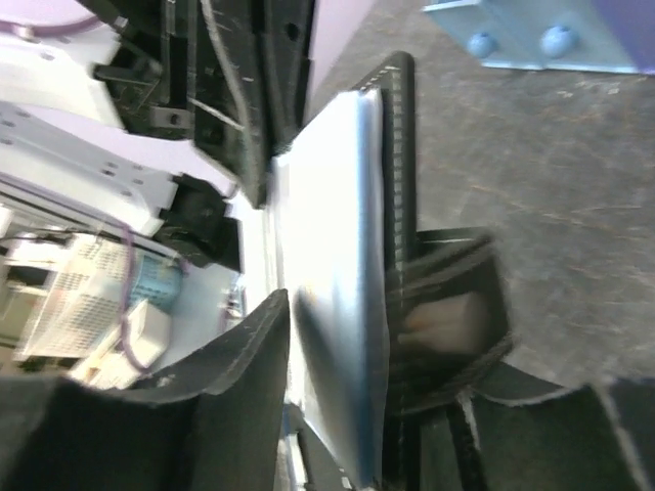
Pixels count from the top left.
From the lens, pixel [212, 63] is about 21 cm away.
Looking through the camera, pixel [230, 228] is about 55 cm away.
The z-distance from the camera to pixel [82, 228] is 81 cm.
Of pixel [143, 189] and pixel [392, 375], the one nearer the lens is pixel [392, 375].
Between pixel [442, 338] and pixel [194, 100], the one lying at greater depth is pixel [194, 100].
